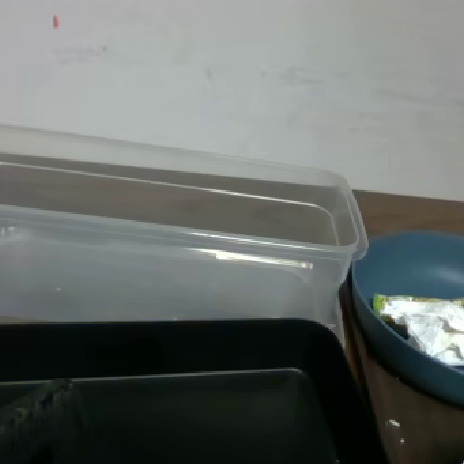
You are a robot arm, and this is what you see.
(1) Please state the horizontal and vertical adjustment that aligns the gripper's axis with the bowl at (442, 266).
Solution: Right: 15.7 centimeters and down: 14.0 centimeters.
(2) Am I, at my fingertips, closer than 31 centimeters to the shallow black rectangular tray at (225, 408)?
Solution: Yes.
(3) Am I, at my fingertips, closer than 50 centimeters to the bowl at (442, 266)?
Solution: Yes.
